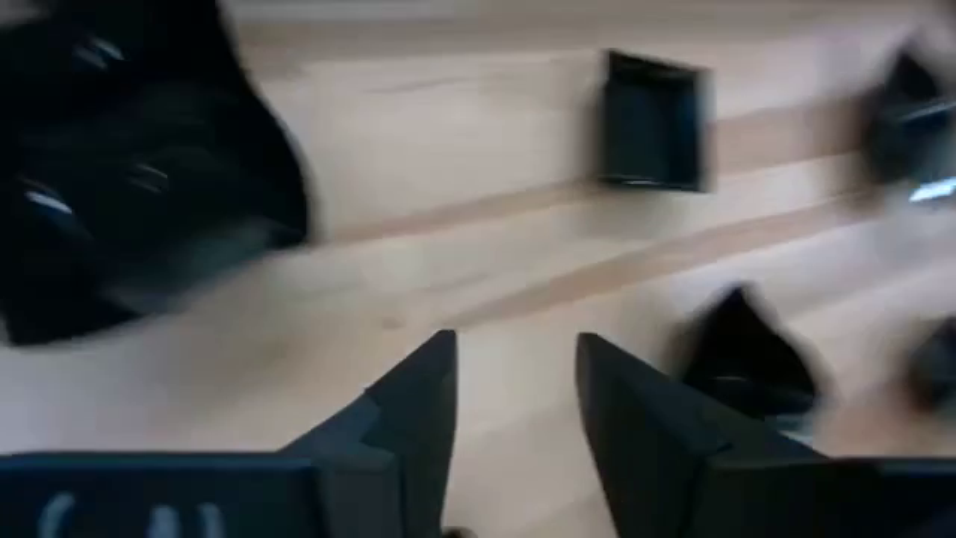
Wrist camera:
Up or down from the gripper's aim in the wrist cam: how far to the square plate seen at (653, 120)?
Just 46 millimeters up.
teleop check: sideways distance from claw to the square plate seen at (653, 120)?
69 millimeters to the right or so.
In the approach direction, what's the distance between the fingertips and the square plate seen at (653, 120)?
Estimated 137 millimeters.
